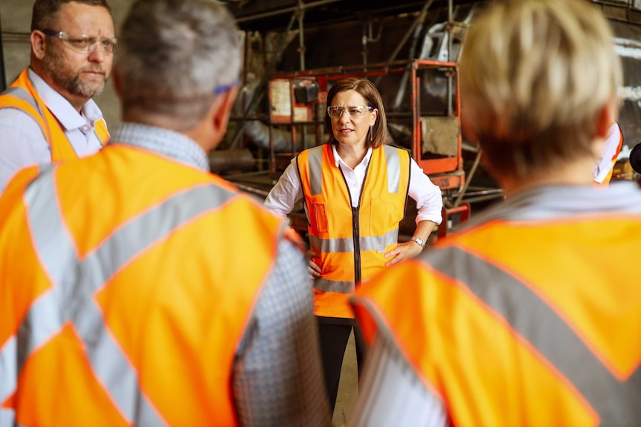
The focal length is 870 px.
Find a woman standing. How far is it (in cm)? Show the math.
Location: (354, 209)
Edge pixels: (332, 408), (365, 80)
Apparent size = √((365 - 332)² + (408 - 80)²) = 330 px
True size ≈ 106.4 cm
Distance = focal length · true size / apparent size = 870 · 106.4 / 330 = 280.5 cm
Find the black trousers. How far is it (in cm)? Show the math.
Location: (337, 351)
Edge pixels: (332, 412), (339, 319)
Apparent size = √((339 - 332)² + (412 - 319)²) = 93 px
True size ≈ 29.2 cm
Distance = focal length · true size / apparent size = 870 · 29.2 / 93 = 273.2 cm
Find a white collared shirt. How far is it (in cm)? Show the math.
Location: (355, 184)
Edge pixels: (274, 186), (439, 191)
Apparent size = √((439 - 274)² + (191 - 186)²) = 165 px
True size ≈ 55.2 cm
Distance = focal length · true size / apparent size = 870 · 55.2 / 165 = 291.1 cm
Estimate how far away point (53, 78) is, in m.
2.262
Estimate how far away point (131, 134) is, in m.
1.691
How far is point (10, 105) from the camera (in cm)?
216.6
